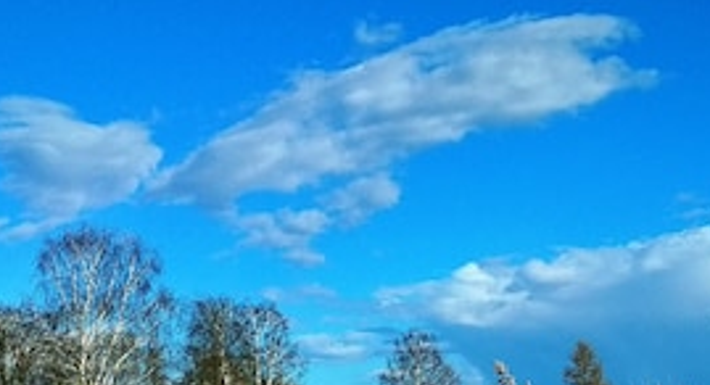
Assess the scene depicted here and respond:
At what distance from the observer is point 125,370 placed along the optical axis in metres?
39.0

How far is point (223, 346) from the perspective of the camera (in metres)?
47.0

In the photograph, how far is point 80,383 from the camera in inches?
1364

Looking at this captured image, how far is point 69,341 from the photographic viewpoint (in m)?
38.3

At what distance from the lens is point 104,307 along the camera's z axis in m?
38.6

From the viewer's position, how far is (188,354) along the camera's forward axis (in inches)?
1885

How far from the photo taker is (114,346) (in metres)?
38.6
